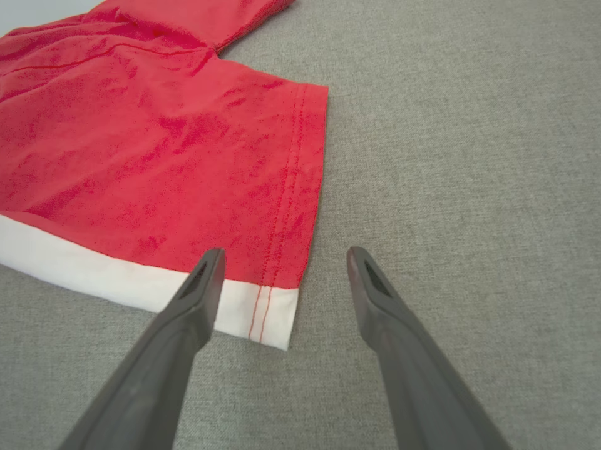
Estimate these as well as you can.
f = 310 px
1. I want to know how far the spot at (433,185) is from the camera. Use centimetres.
14.9
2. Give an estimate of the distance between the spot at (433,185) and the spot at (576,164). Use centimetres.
6.8
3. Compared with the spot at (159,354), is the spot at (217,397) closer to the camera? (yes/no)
No.
